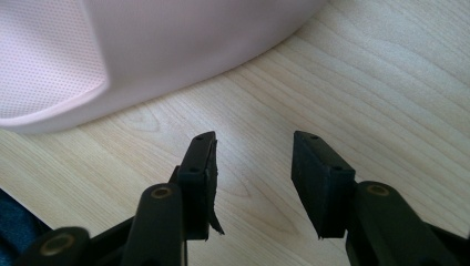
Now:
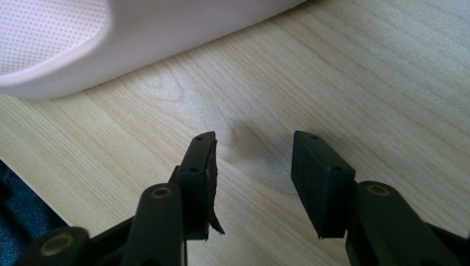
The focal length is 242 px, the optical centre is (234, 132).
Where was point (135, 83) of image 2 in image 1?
[121, 118]
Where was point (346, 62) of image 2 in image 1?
[273, 101]
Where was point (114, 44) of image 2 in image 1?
[108, 96]
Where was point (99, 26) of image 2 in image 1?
[95, 82]
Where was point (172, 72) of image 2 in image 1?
[149, 109]
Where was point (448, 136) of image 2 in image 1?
[340, 149]
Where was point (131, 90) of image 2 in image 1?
[117, 123]
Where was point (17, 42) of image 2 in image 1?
[28, 94]
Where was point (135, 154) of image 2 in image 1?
[122, 173]
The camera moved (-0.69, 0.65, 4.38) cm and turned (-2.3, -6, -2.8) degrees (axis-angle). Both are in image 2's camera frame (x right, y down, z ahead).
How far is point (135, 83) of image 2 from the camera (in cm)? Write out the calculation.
In image 1: (121, 118)
Lens distortion: small
With the camera's turn undone = (121, 118) rotated by (2.3, 6, 2.8) degrees = (151, 104)
Parallax in y = 104 - 83 = 21 px
Pixels from centre = 104 - 132 = -28 px
Depth = (focal length * move down - pixels from centre * move ahead) / parallax = (242 * 0.65 - (-28) * 4.38) / 21 = (157.3 - (-122.64)) / 21 = 279.94 / 21 = 13.3 cm
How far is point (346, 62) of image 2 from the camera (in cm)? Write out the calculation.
In image 1: (273, 101)
Lens distortion: small
With the camera's turn undone = (273, 101) rotated by (2.3, 6, 2.8) degrees = (302, 93)
Parallax in x = 302 - 346 = -44 px
Pixels from centre = 302 - 234 = 68 px
Depth = (focal length * move right - pixels from centre * move ahead) / parallax = (242 * (-0.69) - 68 * 4.38) / (-44) = (-166.98 - 297.84) / (-44) = -464.82 / (-44) = 10.6 cm
